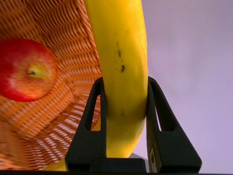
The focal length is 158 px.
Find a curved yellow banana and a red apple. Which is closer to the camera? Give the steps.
Curved yellow banana: pixel (123, 63), depth ≈ 9.2 cm
Red apple: pixel (19, 69), depth ≈ 16.4 cm
Depths: 9.2 < 16.4
Closer: curved yellow banana
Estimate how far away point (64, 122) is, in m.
0.288
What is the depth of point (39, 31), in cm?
24.1
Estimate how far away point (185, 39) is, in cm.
31.7
